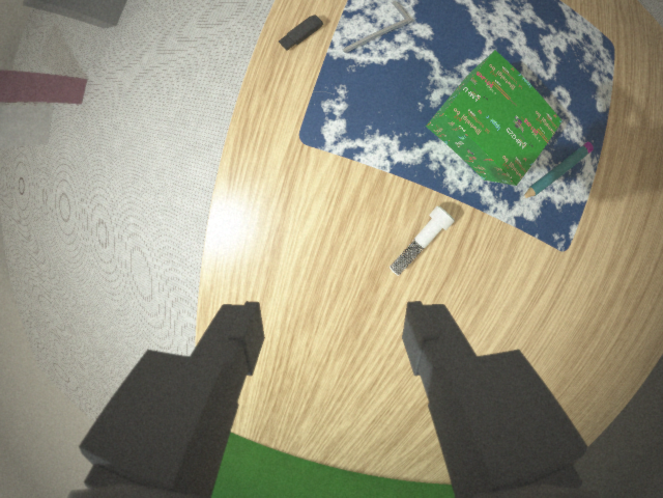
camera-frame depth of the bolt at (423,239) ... 278 mm
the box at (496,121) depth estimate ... 181 mm
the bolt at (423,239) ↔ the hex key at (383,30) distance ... 230 mm
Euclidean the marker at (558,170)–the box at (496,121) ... 139 mm
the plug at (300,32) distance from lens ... 237 mm
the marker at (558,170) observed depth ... 236 mm
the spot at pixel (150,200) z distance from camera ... 1323 mm
